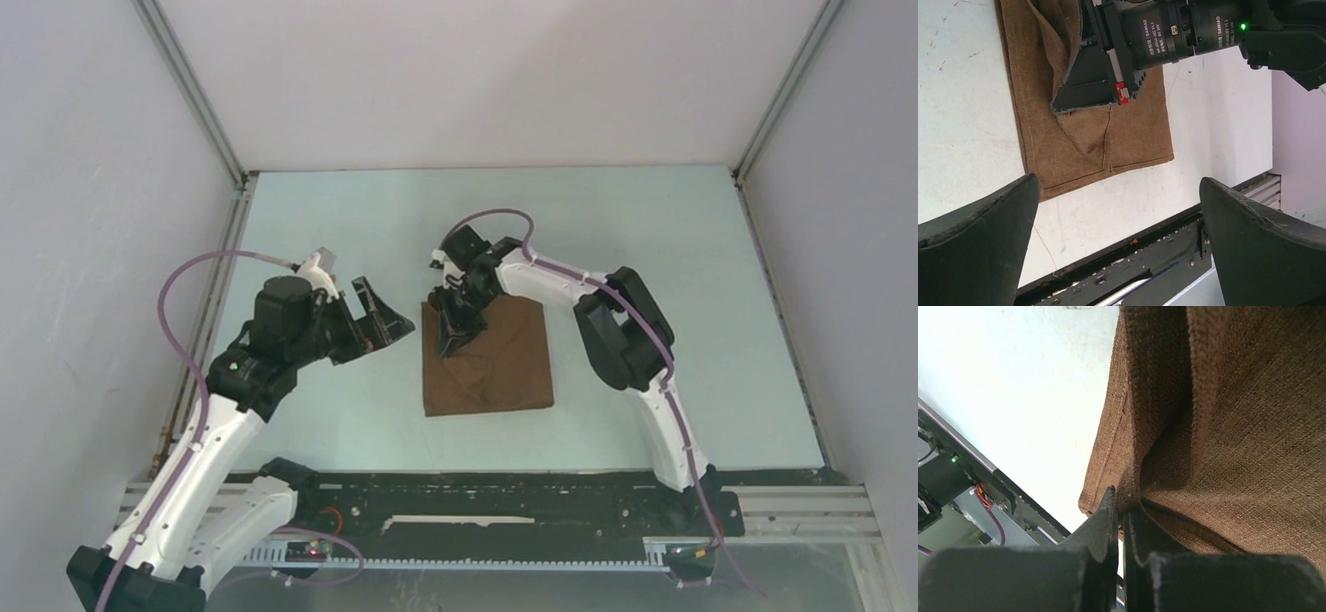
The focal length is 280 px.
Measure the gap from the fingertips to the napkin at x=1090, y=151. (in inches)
9.0 inches
